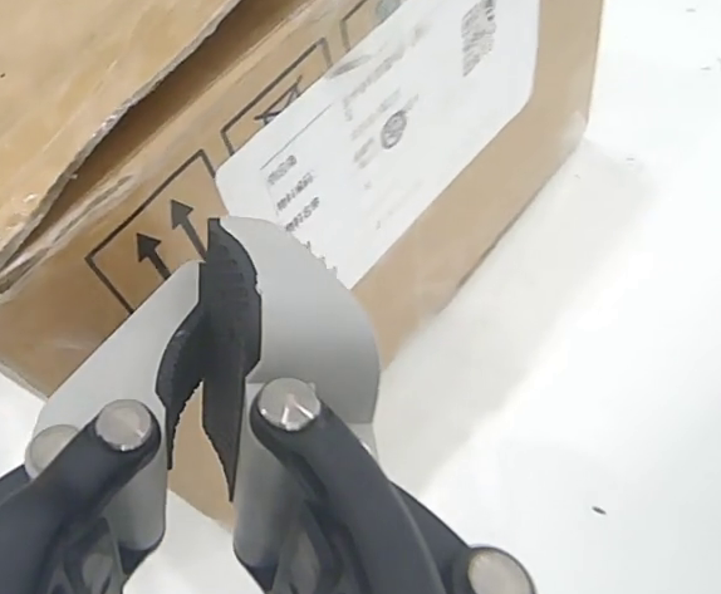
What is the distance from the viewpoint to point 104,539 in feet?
0.243

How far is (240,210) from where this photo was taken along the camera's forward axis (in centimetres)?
13.7

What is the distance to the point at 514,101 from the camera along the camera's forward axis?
0.220 m

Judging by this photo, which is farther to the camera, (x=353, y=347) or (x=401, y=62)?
(x=401, y=62)

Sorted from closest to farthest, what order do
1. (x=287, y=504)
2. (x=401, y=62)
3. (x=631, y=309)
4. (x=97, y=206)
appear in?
(x=287, y=504) → (x=97, y=206) → (x=401, y=62) → (x=631, y=309)

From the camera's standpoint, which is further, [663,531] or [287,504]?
[663,531]

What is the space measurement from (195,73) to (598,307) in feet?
0.600

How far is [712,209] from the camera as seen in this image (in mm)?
266

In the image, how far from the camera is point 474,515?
21.7 centimetres

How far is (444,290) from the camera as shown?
0.250 m

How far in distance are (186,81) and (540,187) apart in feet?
0.635

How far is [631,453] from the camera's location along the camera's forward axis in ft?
0.719

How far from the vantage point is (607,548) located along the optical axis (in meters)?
0.206

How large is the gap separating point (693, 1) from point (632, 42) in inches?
1.65

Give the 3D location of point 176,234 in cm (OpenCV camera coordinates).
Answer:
(-4.0, -1.4, 12.5)

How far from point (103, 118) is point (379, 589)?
0.095 meters

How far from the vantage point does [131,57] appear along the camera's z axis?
11.9 cm

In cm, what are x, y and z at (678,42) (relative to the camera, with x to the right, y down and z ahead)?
(15.4, -12.5, 32.0)

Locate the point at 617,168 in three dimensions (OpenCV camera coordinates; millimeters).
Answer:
(108, -56, 284)

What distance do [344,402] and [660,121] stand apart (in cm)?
25.9

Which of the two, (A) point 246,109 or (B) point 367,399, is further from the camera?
(A) point 246,109

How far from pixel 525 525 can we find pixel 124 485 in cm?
16.9

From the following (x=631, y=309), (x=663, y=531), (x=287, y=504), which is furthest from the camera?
(x=631, y=309)
